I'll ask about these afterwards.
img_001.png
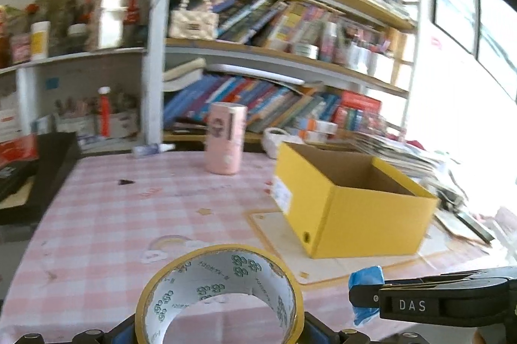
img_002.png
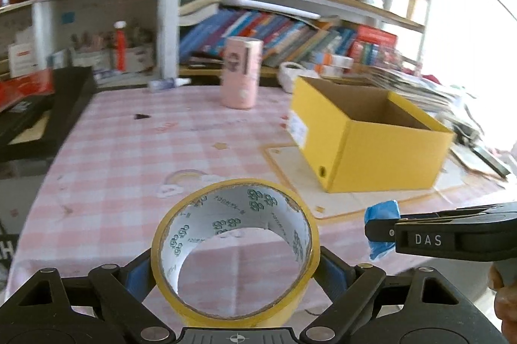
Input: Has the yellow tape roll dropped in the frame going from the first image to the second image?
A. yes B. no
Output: B
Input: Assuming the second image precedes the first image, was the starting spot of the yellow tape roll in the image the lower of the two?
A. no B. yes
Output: A
